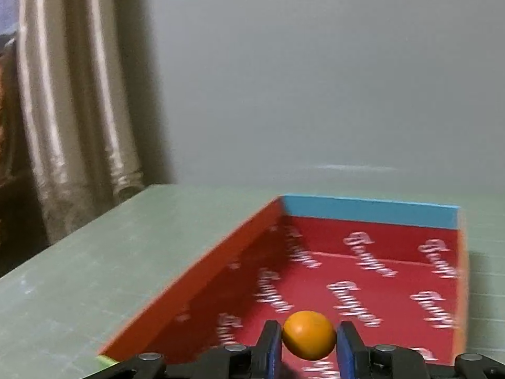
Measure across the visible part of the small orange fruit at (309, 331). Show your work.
Actual span: about 1.8 cm
Opposite edges: (309, 311), (309, 360)
Span in the image = 360 - 311 = 49 px
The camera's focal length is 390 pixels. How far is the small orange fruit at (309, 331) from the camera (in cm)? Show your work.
Distance from the camera = focal length * actual span / span in the image = 390 * 1.8 / 49 = 14.3 cm
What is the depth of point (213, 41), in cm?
57.0
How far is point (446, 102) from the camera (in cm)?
49.1
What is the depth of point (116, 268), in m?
0.374
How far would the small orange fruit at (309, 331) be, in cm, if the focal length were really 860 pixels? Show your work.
Distance from the camera = focal length * actual span / span in the image = 860 * 1.8 / 49 = 31.6 cm
